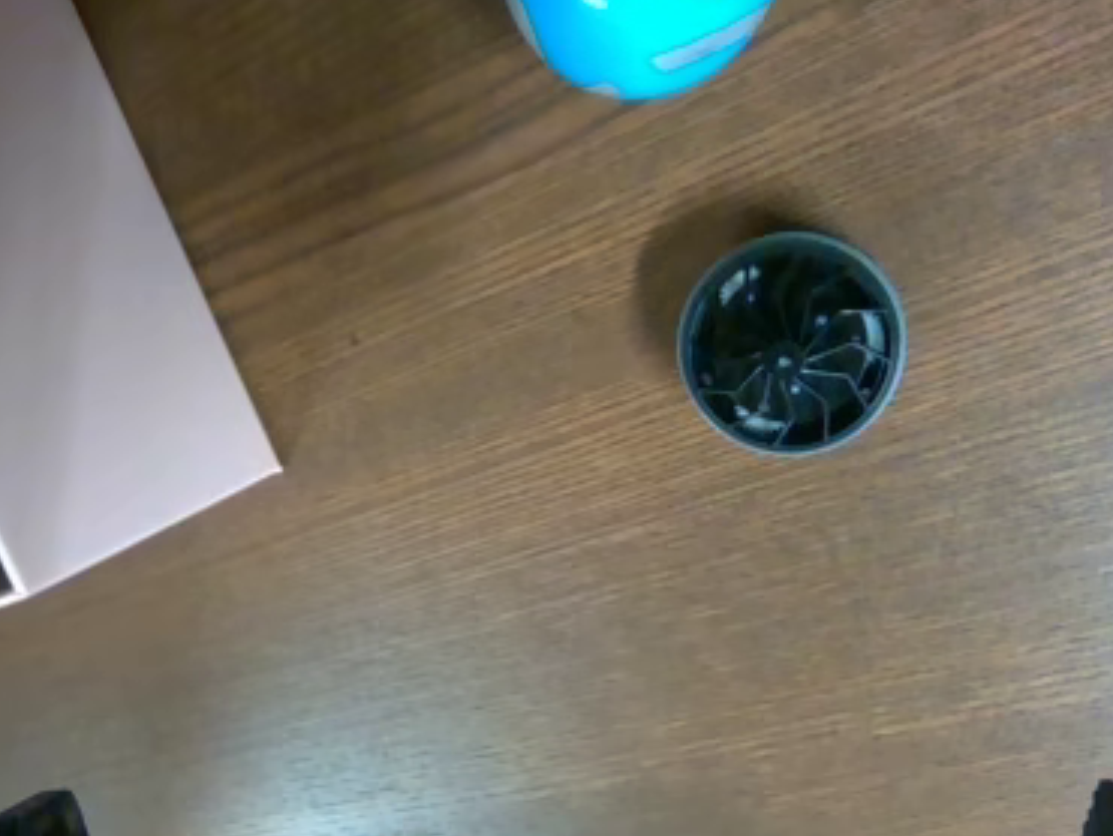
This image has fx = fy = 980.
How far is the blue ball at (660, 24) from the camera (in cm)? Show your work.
Actual size ≈ 5.0 cm
Edges: (518, 24), (759, 24)
Size in the image = 759 − 518 = 241 px
Distance from the camera = focal length × actual size ÷ size in the image = 980 × 5.0 ÷ 241 = 20.3 cm
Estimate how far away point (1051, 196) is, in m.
0.227
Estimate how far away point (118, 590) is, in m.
0.346
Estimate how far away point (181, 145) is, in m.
0.287
